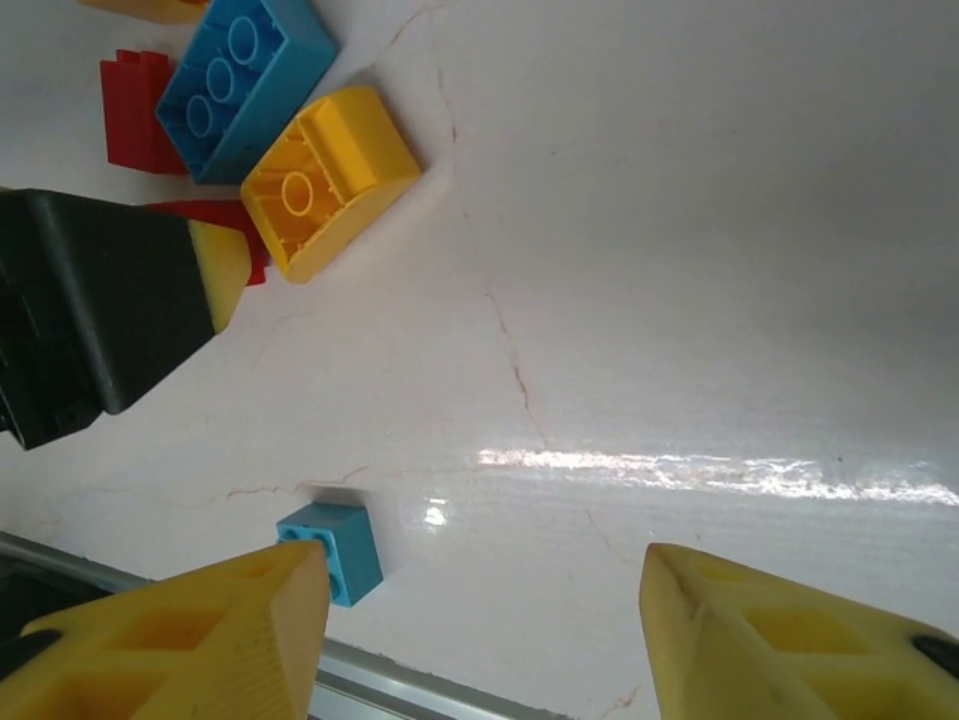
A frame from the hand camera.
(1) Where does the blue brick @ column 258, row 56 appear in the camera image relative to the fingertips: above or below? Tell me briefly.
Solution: In the camera image, the blue brick @ column 258, row 56 is above the fingertips.
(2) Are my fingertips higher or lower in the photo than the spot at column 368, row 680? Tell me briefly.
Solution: In the photo, the fingertips appear higher than the spot at column 368, row 680.
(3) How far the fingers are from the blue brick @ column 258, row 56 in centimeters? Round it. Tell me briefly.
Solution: The Euclidean distance from the gripper fingertips to the blue brick @ column 258, row 56 is 16cm.
